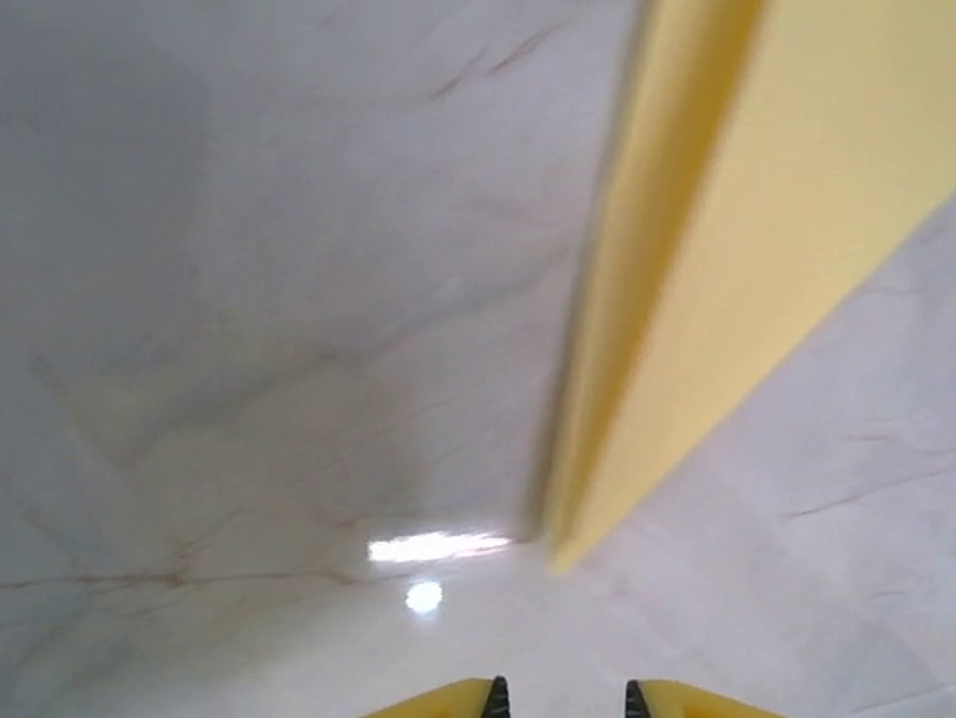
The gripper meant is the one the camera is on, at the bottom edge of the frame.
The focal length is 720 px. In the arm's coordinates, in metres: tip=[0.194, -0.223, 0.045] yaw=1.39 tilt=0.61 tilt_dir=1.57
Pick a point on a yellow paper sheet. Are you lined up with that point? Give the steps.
Yellow paper sheet: pixel (797, 133)
Where the gripper would land if it went straight down: (455, 605)
Offset right in the image ~ 0.068 m
Offset up in the image ~ 0.072 m
Image right, in the arm's axes = (cos(yaw), sin(yaw)) = (cos(1.39), sin(1.39)) = (0.180, 0.984)
Image up, in the arm's axes = (-sin(yaw), cos(yaw)) = (-0.984, 0.180)
Move = offset right * image right + offset up * image up = 0.068 * (0.180, 0.984) + 0.072 * (-0.984, 0.180) = (-0.059, 0.080) m
New position = tip + move = (0.194, -0.223) + (-0.059, 0.080) = (0.135, -0.143) m
Length of the move = sqrt((-0.059)**2 + 0.080**2) = 0.099 m
Lined up (within 0.02 m)? 0.099 >= 0.02, so no
